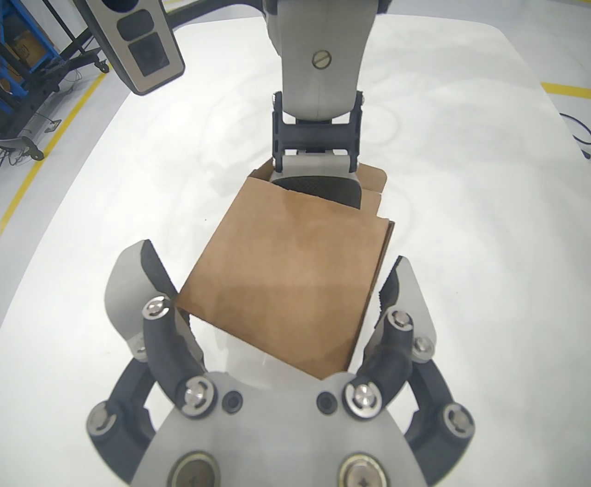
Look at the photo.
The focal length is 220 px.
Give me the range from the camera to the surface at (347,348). approx. 8.8 centimetres
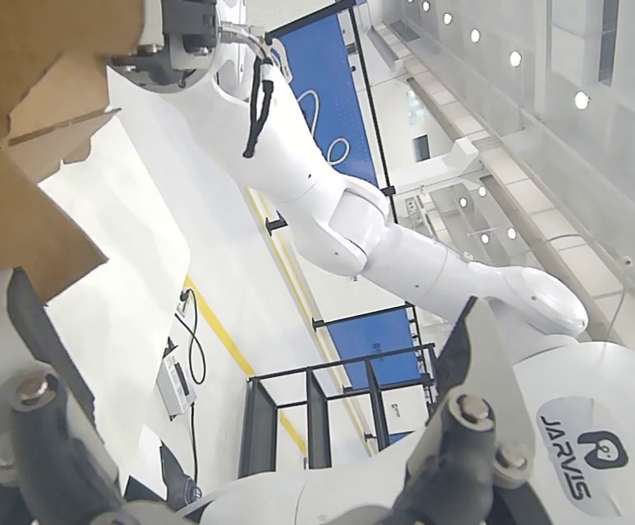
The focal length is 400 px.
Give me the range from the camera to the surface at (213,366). approx. 195.2 centimetres
